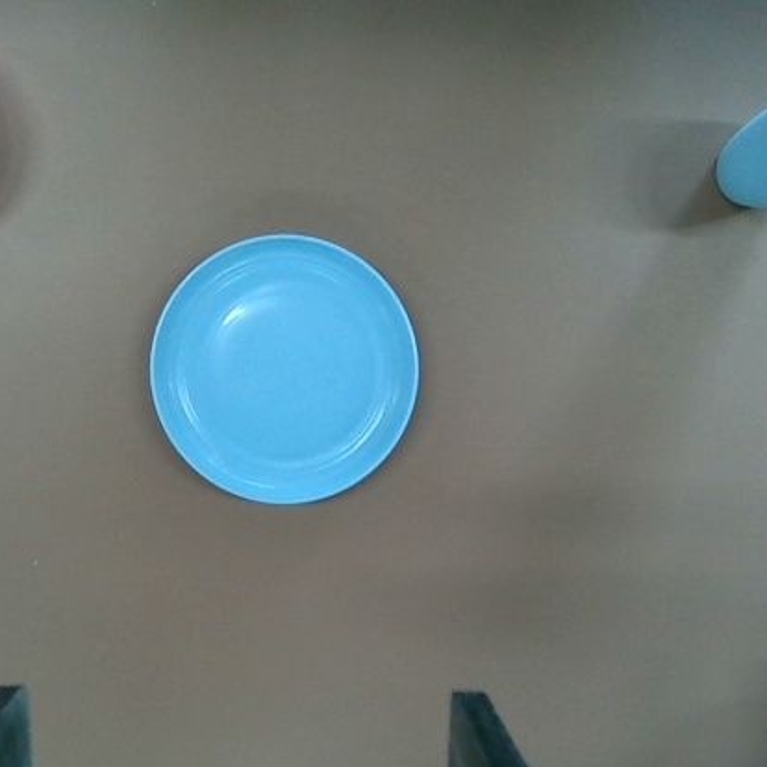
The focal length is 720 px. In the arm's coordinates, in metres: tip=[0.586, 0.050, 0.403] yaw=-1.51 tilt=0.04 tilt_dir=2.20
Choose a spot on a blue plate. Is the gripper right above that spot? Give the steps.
Blue plate: pixel (282, 362)
Where the gripper would land: (291, 454)
Gap right in the picture ≈ -0.006 m
Gap up in the picture ≈ 0.071 m
Picture right, in the arm's axes = (cos(yaw), sin(yaw)) = (cos(-1.51), sin(-1.51)) = (0.061, -0.998)
Picture up, in the arm's axes = (-sin(yaw), cos(yaw)) = (0.998, 0.061)
Move = gap right · picture right + gap up · picture up = -0.006 · (0.061, -0.998) + 0.071 · (0.998, 0.061) = (0.070, 0.010) m
Target = tip + move = (0.586, 0.050) + (0.070, 0.010) = (0.656, 0.060) m
Length of the move = √(0.070² + 0.010²) = 0.071 m
Lined up (within 0.02 m)? 0.071 ≥ 0.02, so no
